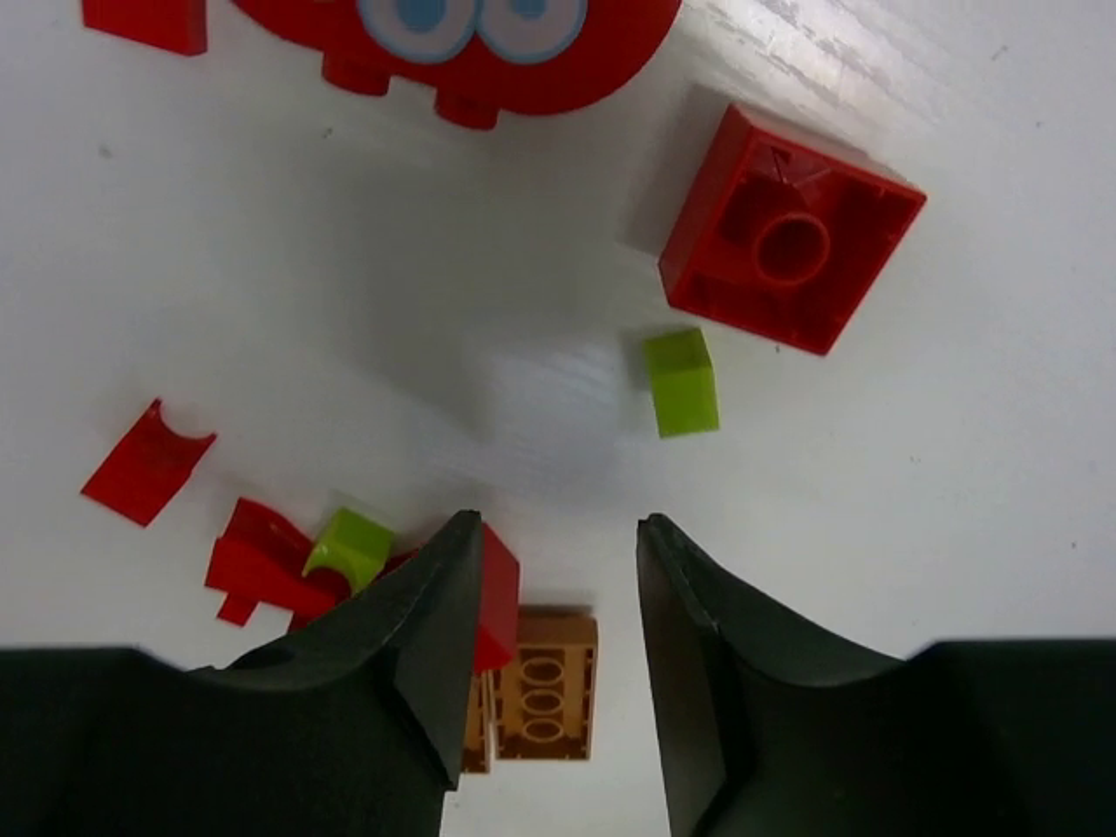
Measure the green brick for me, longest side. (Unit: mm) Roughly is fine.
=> Best guess, 22 mm.
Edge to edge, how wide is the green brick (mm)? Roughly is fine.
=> 13 mm wide.
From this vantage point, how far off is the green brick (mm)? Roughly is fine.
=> It's roughly 138 mm from the lens.
